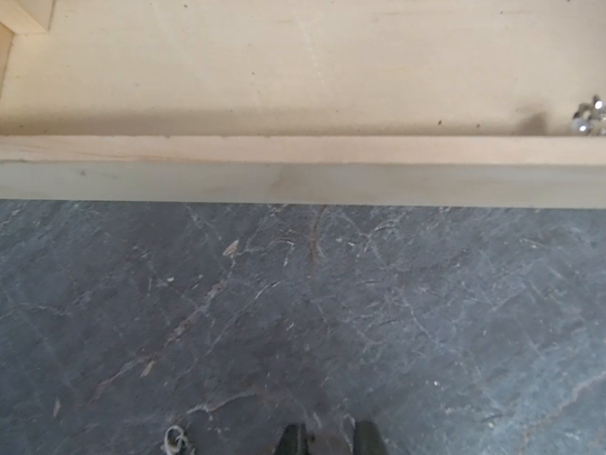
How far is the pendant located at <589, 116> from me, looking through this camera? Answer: It's 0.125 meters away.
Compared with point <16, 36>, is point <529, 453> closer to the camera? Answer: Yep
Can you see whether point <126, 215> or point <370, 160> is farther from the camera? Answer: Point <126, 215> is deeper.
